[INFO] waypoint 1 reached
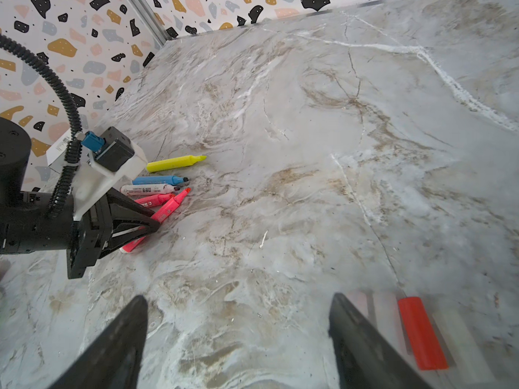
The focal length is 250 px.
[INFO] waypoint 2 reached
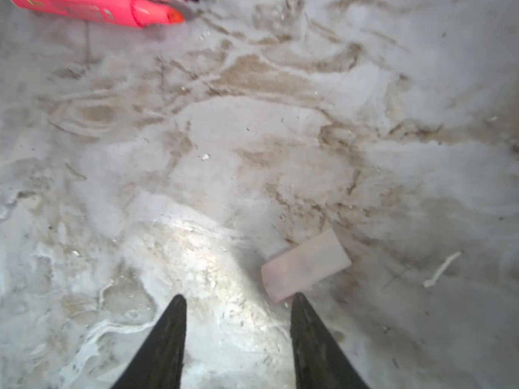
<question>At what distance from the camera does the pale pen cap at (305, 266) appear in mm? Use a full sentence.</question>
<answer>Measured from the camera, the pale pen cap at (305, 266) is 115 millimetres away.</answer>
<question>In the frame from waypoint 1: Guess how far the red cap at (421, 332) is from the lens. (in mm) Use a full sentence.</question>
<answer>The camera's distance to the red cap at (421, 332) comes out to 165 millimetres.</answer>
